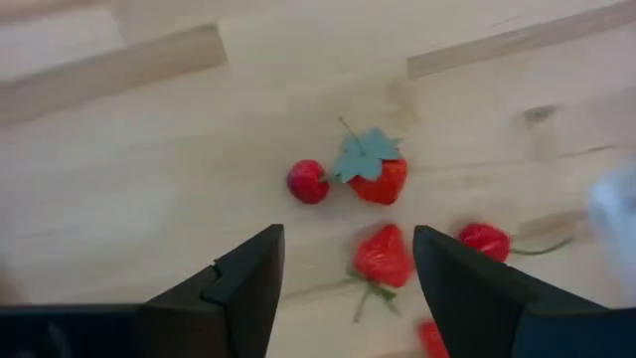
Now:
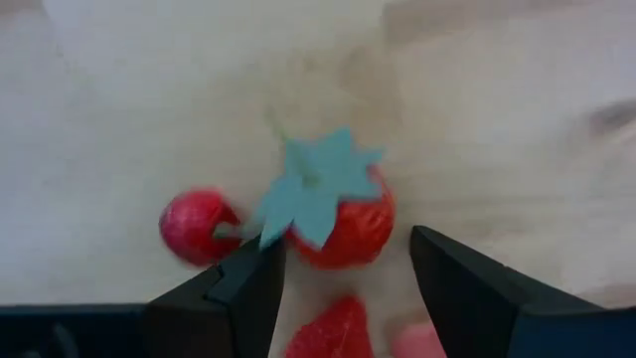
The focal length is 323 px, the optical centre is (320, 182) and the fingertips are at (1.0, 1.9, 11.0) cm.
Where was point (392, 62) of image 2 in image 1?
[414, 87]
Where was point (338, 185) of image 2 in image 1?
[377, 154]
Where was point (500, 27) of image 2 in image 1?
[475, 66]
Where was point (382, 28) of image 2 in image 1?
[408, 68]
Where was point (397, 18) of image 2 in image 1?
[416, 63]
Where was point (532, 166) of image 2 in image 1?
[493, 143]
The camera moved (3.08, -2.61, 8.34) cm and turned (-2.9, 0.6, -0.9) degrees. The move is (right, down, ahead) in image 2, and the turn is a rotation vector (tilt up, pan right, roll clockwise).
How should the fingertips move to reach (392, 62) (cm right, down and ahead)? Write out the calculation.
Same point in image 1: (414, 87)
Lens distortion: small
Corrected for the turn = (414, 87) rotated by (2.9, -0.6, 0.9) degrees = (413, 71)
Disparity in x = 413 - 392 = 21 px
Pixels from centre = 413 - 320 = 93 px
Depth = (focal length × move right - pixels from centre × move ahead) / disparity = (323 × 3.08 - 93 × 8.34) / 21 = (994.84 - 775.62) / 21 = 219.22 / 21 = 10.4 cm
Right of the camera = (x - centre x) × depth / focal length = (392 - 320) × 10.4 / 323 = 2.3 cm
Down from the camera = (y - centre y) × depth / focal length = (62 - 182) × 10.4 / 323 = -3.9 cm
From the fingertips = (right, down, depth) - fingertips = (2.3, -3.9, 10.4) - (1.0, 1.9, 11.0) = (1.3, -5.8, -0.6) cm
Is that point where the fingertips would close? no
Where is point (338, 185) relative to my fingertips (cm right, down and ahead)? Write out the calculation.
Same point in image 1: (377, 154)
Lens distortion: small
Corrected for the turn = (377, 154) rotated by (2.9, -0.6, 0.9) degrees = (374, 138)
Disparity in y = 138 - 185 = -47 px
Pixels from centre = 138 - 182 = -44 px
Depth = (focal length × move down - pixels from centre × move ahead) / disparity = (323 × (-2.61) - (-44) × 8.34) / (-47) = (-843.03 - (-366.96)) / (-47) = -476.07 / (-47) = 10.1 cm
Right of the camera = (x - centre x) × depth / focal length = (338 - 320) × 10.1 / 323 = 0.6 cm
Down from the camera = (y - centre y) × depth / focal length = (185 - 182) × 10.1 / 323 = 0.1 cm
From the fingertips = (right, down, depth) - fingertips = (0.6, 0.1, 10.1) - (1.0, 1.9, 11.0) = (-0.4, -1.8, -0.9) cm
Is that point where the fingertips would close? no
